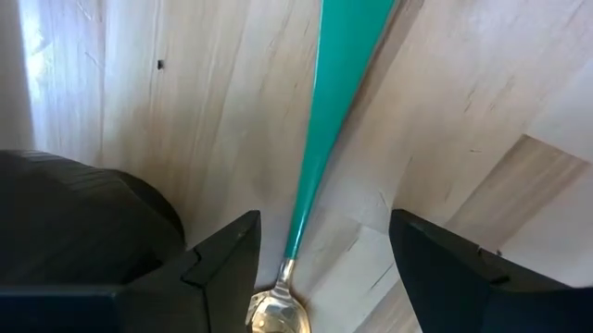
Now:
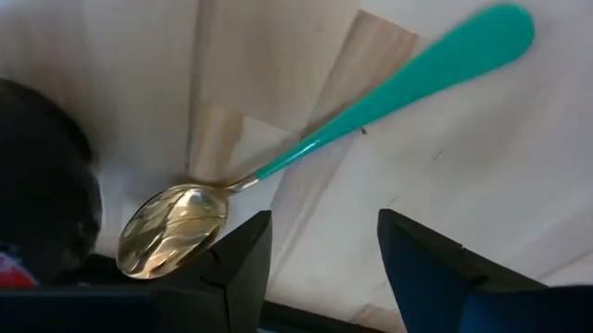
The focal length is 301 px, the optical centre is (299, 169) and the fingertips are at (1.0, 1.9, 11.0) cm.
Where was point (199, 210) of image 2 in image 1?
[274, 323]
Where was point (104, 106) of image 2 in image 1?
[213, 203]
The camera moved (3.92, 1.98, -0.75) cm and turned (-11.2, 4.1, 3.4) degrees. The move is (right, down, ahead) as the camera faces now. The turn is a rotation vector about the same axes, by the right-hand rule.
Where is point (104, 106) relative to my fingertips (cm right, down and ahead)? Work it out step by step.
Match in image 1: (213, 203)
Lens distortion: small
With the camera's turn undone = (213, 203) rotated by (11.2, -4.1, -3.4) degrees = (190, 150)
Disparity in x = 190 - 104 = 86 px
Pixels from centre = 190 - 299 = -109 px
Depth = (focal length * move right - pixels from centre * move ahead) / disparity = (301 * 3.92 - (-109) * (-0.75)) / 86 = (1179.92 - 81.75) / 86 = 1098.17 / 86 = 12.8 cm
Right of the camera = (x - centre x) * depth / focal length = (104 - 299) * 12.8 / 301 = -8.3 cm
Down from the camera = (y - centre y) * depth / focal length = (106 - 169) * 12.8 / 301 = -2.7 cm
Offset = (right, down, depth) - fingertips = (-8.3, -2.7, 12.8) - (1.0, 1.9, 11.0) = (-9.3, -4.6, 1.8) cm
Is that point where the fingertips would close? no
